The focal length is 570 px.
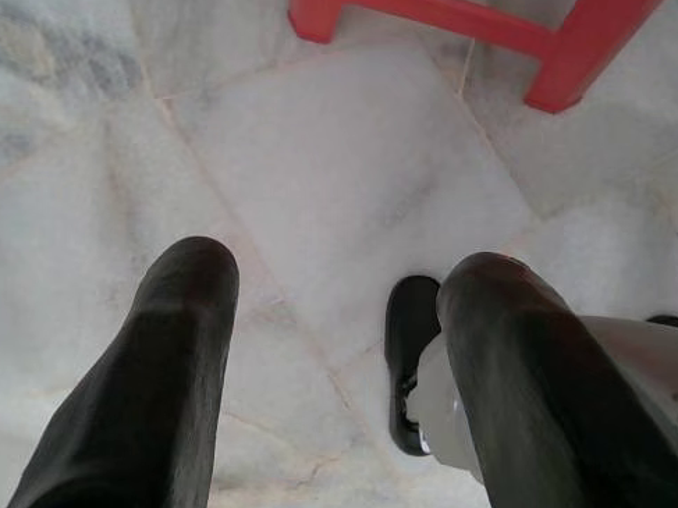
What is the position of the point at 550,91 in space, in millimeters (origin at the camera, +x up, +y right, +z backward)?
(170, 220, -605)

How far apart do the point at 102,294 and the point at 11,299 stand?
0.113 meters

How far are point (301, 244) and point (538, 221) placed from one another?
0.266m

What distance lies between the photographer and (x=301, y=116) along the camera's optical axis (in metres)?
0.647

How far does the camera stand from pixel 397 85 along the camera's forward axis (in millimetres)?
648

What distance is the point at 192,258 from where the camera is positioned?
0.095m

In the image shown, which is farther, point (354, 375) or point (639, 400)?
point (354, 375)

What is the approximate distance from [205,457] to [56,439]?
24 millimetres

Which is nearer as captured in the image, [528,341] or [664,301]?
[528,341]

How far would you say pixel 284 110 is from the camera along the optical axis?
2.122 ft

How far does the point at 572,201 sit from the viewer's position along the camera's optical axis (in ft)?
2.125

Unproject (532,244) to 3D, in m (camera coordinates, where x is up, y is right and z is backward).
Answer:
(0.011, 0.215, -0.646)

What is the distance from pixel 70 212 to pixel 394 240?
1.253 feet

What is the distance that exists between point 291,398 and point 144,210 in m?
0.277

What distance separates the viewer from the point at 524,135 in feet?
2.127

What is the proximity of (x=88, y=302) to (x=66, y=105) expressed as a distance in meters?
0.238

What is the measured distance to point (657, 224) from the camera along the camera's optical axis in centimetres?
64.8

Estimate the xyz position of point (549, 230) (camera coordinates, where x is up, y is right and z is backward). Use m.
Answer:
(0.026, 0.233, -0.647)

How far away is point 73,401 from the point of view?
0.063 m

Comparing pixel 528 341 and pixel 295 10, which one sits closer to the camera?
pixel 528 341

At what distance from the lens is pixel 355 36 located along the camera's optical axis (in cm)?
64.8
